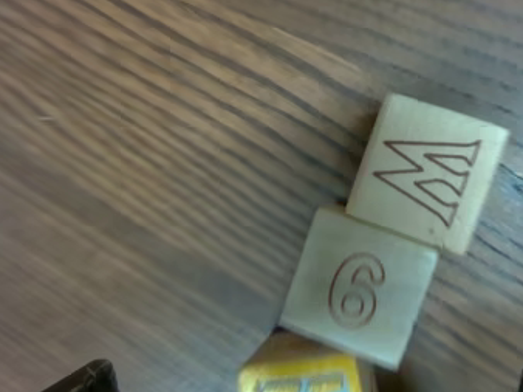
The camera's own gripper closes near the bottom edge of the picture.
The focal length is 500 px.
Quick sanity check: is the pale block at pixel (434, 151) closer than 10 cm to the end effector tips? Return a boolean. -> True
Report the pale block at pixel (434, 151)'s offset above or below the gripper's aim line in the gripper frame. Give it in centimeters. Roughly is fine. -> 4 cm up
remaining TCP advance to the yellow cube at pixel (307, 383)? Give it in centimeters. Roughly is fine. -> Approximately 2 cm
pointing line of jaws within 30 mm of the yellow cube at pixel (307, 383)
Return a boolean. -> True
